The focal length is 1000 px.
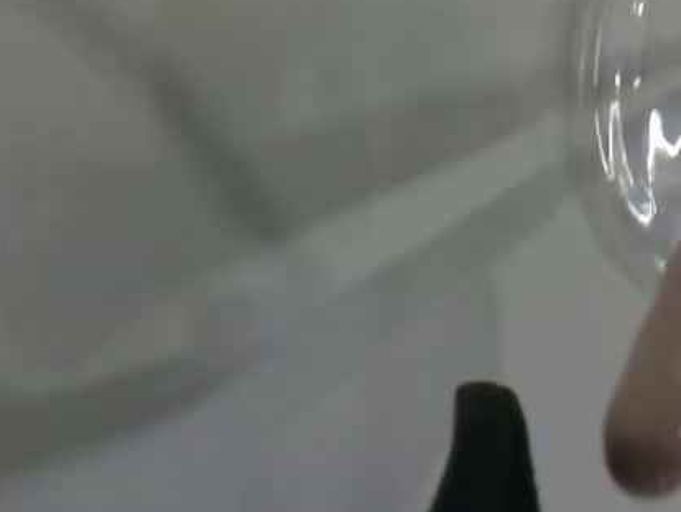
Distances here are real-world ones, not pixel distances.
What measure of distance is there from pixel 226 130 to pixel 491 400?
0.05 m

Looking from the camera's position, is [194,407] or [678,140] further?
[678,140]

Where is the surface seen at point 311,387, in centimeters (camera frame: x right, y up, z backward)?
(-0.4, -2.1, -15.8)

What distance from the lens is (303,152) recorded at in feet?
0.49

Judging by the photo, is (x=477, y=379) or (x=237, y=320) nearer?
(x=237, y=320)

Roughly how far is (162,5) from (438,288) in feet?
0.23

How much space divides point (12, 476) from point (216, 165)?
0.05 metres

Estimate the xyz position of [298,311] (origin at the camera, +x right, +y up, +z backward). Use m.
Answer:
(-0.006, -0.009, -0.154)

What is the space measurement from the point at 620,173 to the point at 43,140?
0.12m

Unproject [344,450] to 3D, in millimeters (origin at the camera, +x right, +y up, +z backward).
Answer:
(1, -31, -164)

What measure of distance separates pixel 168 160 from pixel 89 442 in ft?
0.13

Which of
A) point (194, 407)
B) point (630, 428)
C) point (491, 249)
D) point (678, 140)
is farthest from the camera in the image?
point (678, 140)

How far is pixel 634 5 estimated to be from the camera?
0.20 meters

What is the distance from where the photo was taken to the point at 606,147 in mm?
197

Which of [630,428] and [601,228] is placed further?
[601,228]

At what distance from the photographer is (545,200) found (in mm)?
188

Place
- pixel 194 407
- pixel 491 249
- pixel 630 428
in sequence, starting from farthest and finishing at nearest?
1. pixel 491 249
2. pixel 194 407
3. pixel 630 428

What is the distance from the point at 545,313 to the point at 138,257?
0.09m

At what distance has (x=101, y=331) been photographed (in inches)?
5.26

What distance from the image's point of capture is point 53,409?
131 mm

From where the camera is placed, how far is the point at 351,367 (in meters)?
0.16

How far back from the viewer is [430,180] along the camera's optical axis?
0.552 feet

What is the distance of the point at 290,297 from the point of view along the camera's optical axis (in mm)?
153
